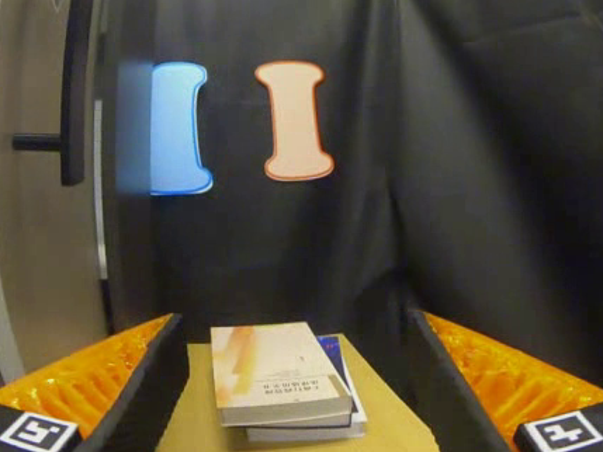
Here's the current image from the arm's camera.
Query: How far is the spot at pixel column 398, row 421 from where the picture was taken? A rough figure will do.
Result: 633 millimeters, roughly.
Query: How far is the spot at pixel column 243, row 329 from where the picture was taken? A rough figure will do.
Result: 794 millimeters, roughly.
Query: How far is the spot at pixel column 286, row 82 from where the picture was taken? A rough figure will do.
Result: 1008 millimeters, roughly.
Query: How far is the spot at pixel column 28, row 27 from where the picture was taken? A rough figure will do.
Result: 183 millimeters, roughly.
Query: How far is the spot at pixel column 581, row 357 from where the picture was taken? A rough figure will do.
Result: 681 millimeters, roughly.
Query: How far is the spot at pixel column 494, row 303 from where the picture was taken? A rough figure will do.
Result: 875 millimeters, roughly.
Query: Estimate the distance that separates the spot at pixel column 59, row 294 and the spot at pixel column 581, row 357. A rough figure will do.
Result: approx 819 millimeters
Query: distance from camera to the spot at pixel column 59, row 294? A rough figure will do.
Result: The camera is 276 millimeters from the spot at pixel column 59, row 294.
